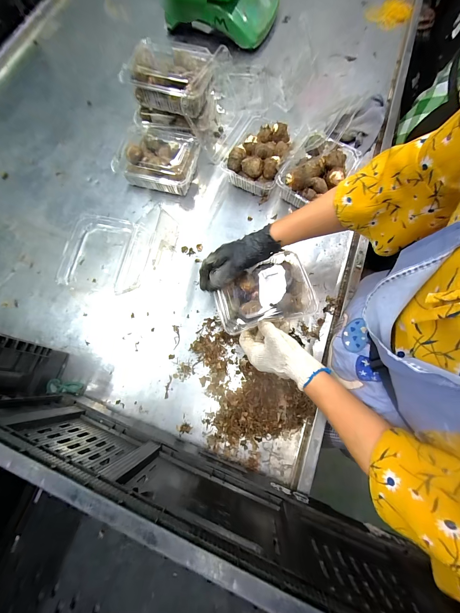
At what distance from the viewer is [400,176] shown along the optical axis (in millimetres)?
310

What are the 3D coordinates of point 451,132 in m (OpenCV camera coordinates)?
(0.221, -0.173, 0.244)

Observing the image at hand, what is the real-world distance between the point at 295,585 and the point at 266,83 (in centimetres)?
96.4

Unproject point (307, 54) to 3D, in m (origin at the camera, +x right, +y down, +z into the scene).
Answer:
(0.211, -0.687, 0.669)

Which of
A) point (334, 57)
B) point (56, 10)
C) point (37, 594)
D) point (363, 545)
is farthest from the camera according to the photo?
point (56, 10)

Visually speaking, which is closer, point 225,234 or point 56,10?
point 225,234

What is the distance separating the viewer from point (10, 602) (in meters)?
0.362

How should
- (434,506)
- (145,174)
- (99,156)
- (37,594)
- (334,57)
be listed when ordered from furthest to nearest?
(334,57)
(99,156)
(145,174)
(37,594)
(434,506)

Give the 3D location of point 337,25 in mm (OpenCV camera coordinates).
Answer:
(318, -836, 728)

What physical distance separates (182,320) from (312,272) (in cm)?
28.6

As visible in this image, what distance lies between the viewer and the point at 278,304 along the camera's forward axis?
426 millimetres

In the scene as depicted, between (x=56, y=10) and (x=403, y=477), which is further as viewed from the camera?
(x=56, y=10)

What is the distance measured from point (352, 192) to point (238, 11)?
0.780m

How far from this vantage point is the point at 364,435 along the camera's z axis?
0.292 m

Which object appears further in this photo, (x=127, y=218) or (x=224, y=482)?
(x=127, y=218)

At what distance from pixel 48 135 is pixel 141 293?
1.785ft

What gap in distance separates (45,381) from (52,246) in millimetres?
297

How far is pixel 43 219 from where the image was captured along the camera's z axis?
57.0 centimetres

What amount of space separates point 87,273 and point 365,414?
56.1cm

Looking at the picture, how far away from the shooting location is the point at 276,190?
0.553 meters

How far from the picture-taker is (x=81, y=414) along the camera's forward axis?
381 millimetres

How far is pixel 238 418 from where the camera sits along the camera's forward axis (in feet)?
1.390

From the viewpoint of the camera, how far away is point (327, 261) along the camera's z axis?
1.708ft
